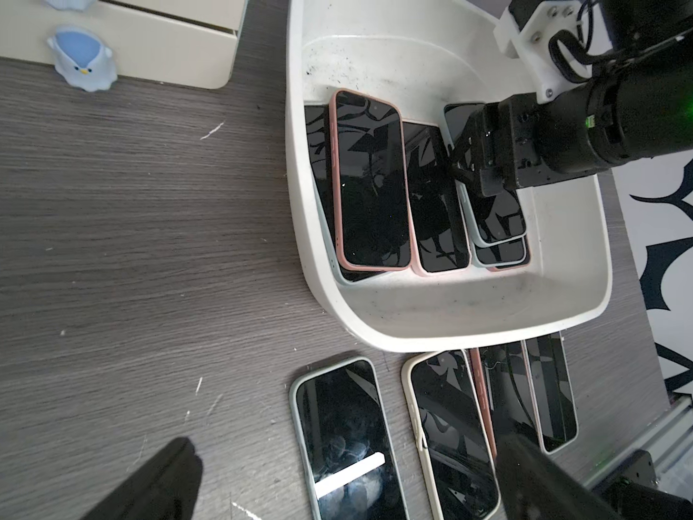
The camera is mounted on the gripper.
Q: How long is the top phone at pixel 373,223, as best you can tell?
A) 311 mm
B) 149 mm
C) 652 mm
D) 1367 mm
A: B)
Q: What is the depth value of the top phone at pixel 373,223?
A) 274 mm
B) 139 mm
A: A)
Q: How far from the camera would you say the laid-out phone at pixel 360,513 is?
A) 160 mm
B) 105 mm
C) 243 mm
D) 69 mm
A: C)
